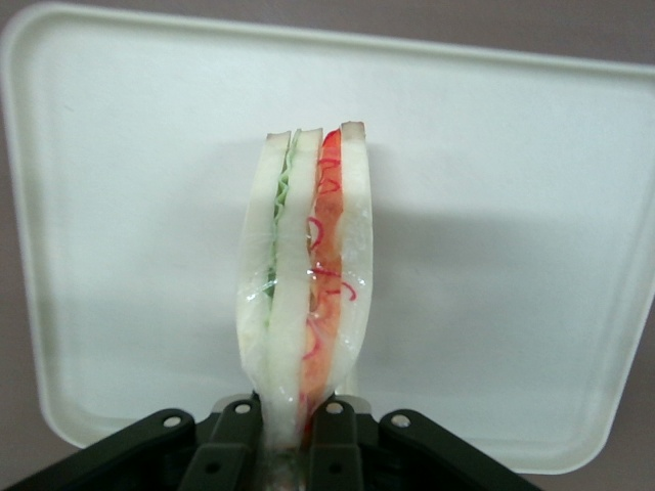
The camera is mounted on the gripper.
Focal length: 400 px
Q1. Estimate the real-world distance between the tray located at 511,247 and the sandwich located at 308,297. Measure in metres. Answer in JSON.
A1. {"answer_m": 0.169}

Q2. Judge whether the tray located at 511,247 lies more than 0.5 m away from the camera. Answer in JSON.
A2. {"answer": false}

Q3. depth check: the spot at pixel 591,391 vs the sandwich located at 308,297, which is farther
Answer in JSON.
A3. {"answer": "spot at pixel 591,391"}

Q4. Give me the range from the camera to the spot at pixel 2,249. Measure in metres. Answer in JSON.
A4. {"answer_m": 0.239}

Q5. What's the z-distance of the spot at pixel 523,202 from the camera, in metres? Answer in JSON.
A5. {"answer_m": 0.239}

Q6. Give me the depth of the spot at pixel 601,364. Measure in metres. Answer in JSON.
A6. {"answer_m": 0.270}

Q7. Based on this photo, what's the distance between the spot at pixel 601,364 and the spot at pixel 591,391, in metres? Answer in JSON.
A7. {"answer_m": 0.021}

